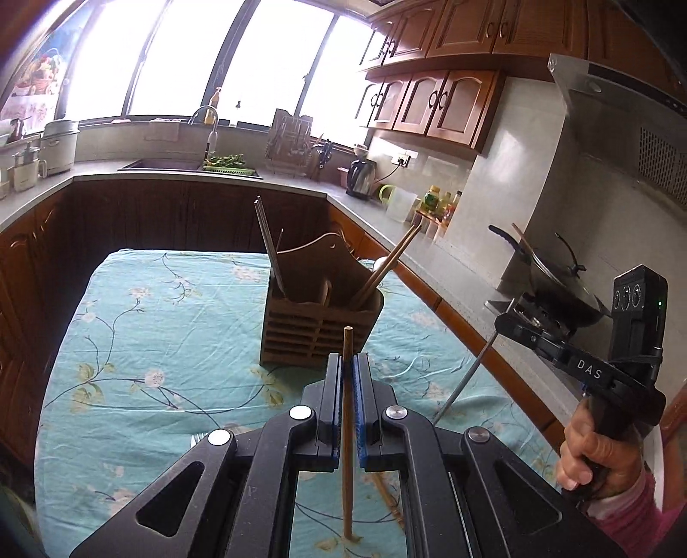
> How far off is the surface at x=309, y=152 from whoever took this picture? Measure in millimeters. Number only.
1699
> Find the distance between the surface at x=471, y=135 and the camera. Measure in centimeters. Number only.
101.9
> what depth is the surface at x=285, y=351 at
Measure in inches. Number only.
14.6
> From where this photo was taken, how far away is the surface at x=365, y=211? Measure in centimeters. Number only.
134.9
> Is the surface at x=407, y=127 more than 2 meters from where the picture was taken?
No.
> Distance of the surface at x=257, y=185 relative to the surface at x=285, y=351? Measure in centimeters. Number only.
110.4
